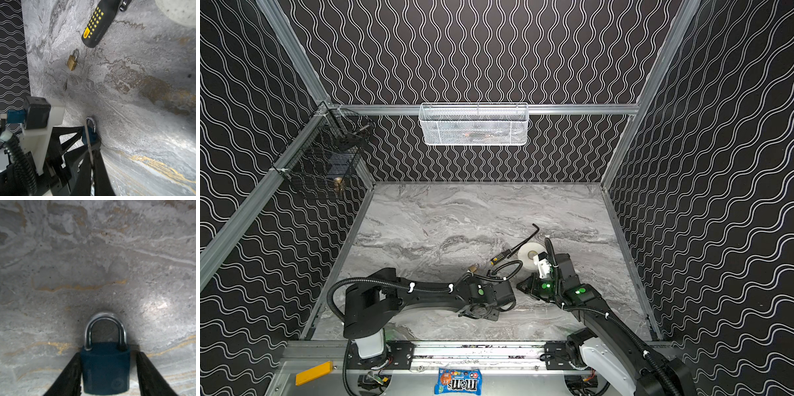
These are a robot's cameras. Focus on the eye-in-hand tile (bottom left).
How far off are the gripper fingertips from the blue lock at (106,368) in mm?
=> 11
